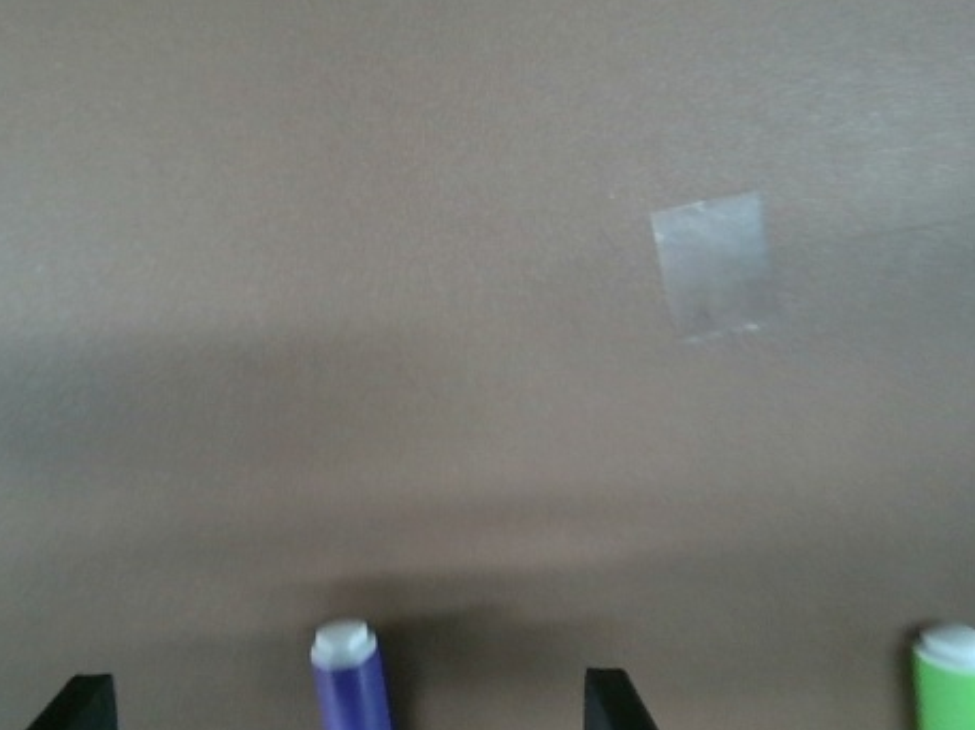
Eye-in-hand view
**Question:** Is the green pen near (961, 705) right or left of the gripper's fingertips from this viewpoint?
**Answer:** right

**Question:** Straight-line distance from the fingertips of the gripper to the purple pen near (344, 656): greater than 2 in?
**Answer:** nope

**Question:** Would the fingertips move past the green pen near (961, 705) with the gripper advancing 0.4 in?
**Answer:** nope

